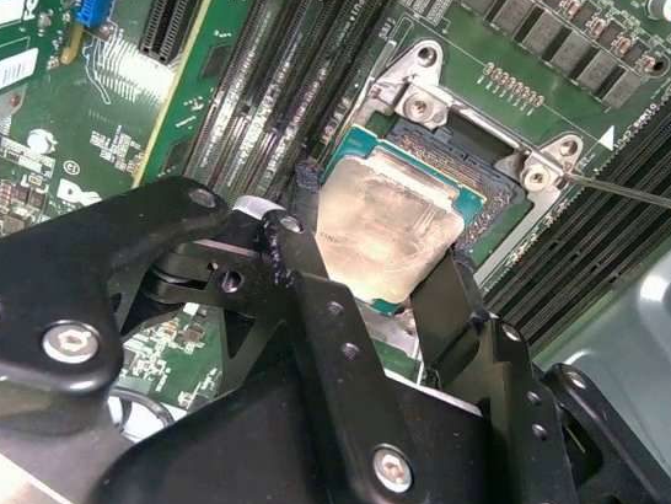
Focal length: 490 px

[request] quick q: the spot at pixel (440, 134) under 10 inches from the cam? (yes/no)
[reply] yes
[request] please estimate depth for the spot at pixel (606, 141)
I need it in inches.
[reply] 6.1 inches or so.
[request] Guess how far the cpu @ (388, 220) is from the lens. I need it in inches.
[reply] 5.5 inches.
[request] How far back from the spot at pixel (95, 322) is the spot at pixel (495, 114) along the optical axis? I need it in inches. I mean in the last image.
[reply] Just about 3.4 inches.
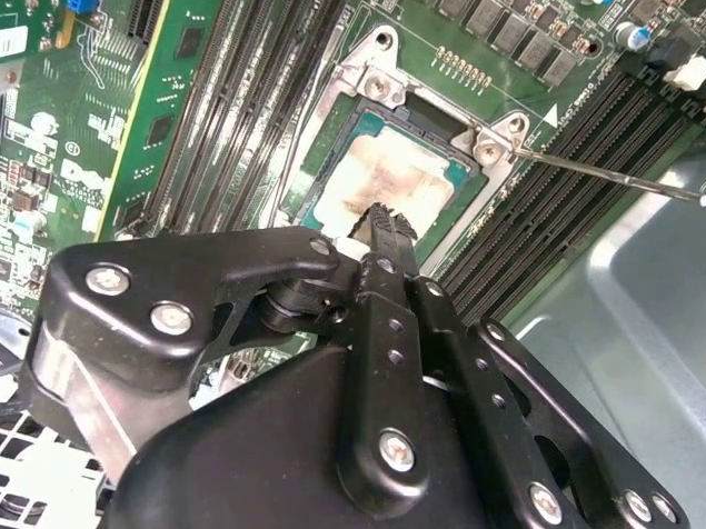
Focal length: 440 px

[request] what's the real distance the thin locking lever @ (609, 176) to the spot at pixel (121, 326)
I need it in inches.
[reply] Approximately 4.8 inches.
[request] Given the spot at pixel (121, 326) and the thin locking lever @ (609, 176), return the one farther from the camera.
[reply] The thin locking lever @ (609, 176) is more distant.
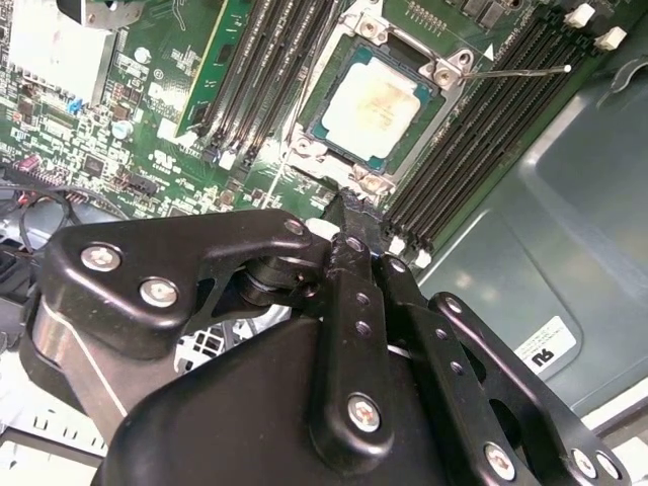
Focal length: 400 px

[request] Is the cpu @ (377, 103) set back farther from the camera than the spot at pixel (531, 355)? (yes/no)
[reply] yes
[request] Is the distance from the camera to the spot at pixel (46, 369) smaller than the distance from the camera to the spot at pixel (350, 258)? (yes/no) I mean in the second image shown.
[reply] yes
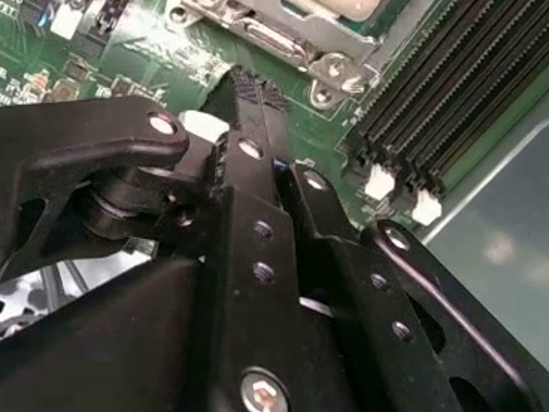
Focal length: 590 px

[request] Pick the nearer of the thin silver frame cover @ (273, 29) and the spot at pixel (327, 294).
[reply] That's the spot at pixel (327, 294).
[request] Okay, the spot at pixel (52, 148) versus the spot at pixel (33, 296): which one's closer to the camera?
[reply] The spot at pixel (52, 148) is closer to the camera.
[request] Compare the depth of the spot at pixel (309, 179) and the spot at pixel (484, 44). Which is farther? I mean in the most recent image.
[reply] The spot at pixel (484, 44), by depth.
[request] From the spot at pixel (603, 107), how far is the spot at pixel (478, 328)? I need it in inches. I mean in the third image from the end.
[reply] Around 3.8 inches.
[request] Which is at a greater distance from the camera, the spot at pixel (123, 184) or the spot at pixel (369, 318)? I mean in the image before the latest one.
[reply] I think the spot at pixel (123, 184).
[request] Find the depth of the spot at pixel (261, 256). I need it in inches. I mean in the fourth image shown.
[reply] Roughly 3.5 inches from the viewpoint.
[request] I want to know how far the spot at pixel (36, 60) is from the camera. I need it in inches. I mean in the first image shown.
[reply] 4.6 inches, roughly.
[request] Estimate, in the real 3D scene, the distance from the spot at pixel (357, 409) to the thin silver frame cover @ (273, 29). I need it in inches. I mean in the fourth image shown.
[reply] It comes to 5.1 inches.
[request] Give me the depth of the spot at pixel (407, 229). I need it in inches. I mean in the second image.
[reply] Somewhere near 6.2 inches.
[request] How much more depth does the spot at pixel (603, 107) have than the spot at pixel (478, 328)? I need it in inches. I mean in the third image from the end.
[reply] It's 1.3 inches deeper.
